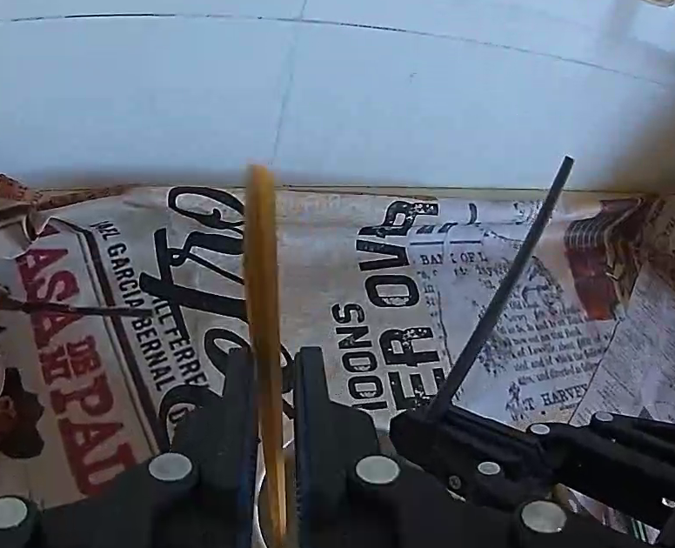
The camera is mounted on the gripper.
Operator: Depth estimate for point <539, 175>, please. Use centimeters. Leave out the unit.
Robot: 43.0
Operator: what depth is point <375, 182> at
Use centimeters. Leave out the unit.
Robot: 39.0
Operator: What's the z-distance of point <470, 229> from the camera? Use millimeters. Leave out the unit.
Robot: 437
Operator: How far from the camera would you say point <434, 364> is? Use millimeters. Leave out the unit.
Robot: 367
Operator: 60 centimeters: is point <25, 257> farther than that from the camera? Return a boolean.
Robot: false
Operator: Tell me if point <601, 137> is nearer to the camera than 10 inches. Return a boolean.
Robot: false
